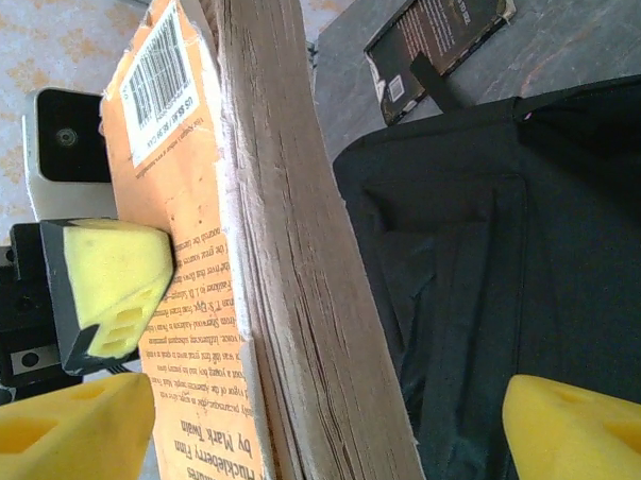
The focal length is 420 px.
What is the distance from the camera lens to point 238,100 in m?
0.098

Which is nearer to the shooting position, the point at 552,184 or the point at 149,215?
the point at 149,215

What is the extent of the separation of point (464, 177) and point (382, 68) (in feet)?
1.099

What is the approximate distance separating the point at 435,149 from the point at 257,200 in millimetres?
280

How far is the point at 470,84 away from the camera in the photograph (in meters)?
0.461

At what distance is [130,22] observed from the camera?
28.71 inches

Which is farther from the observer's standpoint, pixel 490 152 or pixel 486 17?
pixel 486 17

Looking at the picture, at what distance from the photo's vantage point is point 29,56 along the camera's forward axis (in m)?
0.659

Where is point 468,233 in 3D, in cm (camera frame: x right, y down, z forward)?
(10.9, -0.5, 30.5)

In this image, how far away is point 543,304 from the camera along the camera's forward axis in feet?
0.866

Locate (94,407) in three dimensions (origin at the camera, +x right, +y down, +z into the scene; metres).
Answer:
(-0.040, 0.030, 0.074)

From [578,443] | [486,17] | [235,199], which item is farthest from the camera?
[486,17]

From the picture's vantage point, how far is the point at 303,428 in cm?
8.7

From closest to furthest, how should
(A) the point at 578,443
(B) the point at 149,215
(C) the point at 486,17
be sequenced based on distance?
1. (A) the point at 578,443
2. (B) the point at 149,215
3. (C) the point at 486,17

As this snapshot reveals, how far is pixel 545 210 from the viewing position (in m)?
0.264

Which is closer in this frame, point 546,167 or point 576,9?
point 546,167

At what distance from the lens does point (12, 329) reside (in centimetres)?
16.9

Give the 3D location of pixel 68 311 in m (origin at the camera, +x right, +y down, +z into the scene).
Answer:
(-0.088, 0.025, 0.146)

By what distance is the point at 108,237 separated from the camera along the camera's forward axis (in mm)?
138

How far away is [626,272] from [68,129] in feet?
0.969

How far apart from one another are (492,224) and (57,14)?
762mm

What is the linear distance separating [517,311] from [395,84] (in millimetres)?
387

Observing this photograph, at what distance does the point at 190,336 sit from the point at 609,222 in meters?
0.236
